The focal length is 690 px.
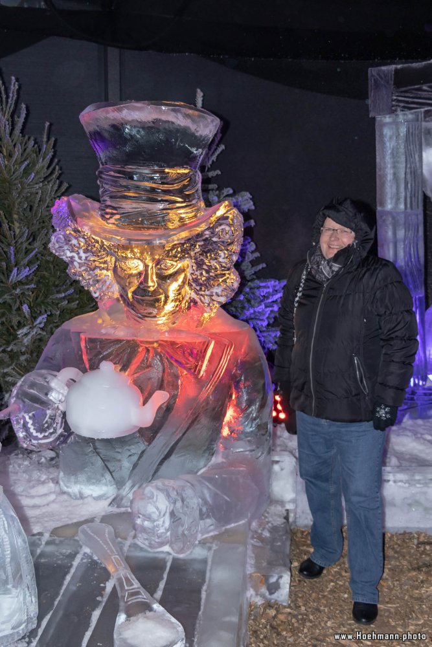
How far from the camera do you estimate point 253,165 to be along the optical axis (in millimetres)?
5266

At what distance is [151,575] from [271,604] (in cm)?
120

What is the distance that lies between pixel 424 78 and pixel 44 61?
262cm

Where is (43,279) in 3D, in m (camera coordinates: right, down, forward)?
(-1.04, -0.27, 4.16)

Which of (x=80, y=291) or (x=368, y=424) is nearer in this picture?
(x=368, y=424)

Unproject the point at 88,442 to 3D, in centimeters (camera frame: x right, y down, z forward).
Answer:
(-47, 44, 256)

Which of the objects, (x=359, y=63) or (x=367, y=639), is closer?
(x=367, y=639)

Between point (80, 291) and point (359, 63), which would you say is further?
point (359, 63)

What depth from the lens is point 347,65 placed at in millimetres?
5180

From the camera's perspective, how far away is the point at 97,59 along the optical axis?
4.98 m

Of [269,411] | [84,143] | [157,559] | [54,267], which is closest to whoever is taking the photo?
[157,559]

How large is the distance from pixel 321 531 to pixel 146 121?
194 centimetres

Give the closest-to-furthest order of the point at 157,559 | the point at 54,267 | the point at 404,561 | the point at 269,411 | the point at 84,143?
the point at 157,559, the point at 269,411, the point at 404,561, the point at 54,267, the point at 84,143

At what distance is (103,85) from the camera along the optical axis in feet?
16.4

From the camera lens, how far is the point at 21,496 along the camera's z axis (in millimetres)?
2676

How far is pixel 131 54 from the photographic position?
4.98m

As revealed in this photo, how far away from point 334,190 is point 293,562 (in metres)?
2.96

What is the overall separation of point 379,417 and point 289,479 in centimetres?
59

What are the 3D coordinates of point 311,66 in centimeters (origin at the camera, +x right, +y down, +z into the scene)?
(71, -192, 516)

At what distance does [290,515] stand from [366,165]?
9.75 feet

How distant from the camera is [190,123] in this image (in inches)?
89.0

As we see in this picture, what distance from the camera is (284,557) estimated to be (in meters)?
2.54

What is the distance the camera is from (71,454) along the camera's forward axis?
2.58 m
